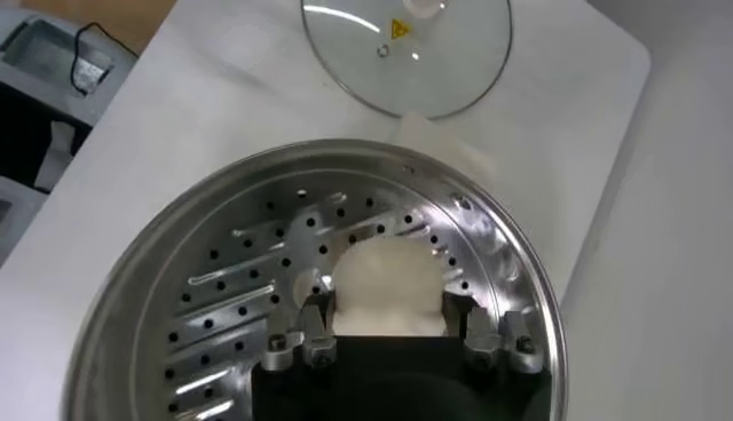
(1) Can you estimate how far the steamer at (504,275) is from the point at (559,232), in centimeters? Roughly is fine.
Solution: 29 cm
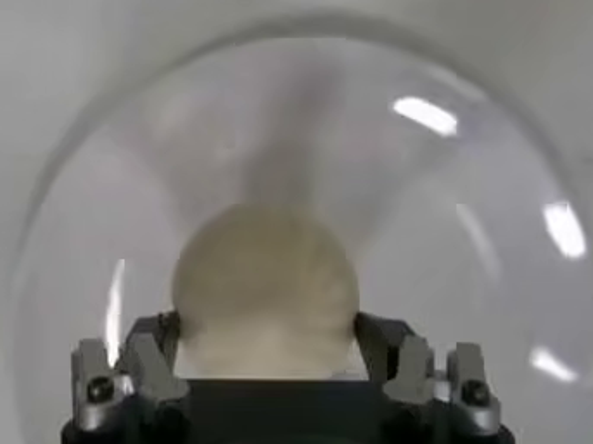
(2) Can you estimate how far the point at (75,130) is from the plate at (478,202), in centimeters? Roughly is fine.
Solution: 22 cm
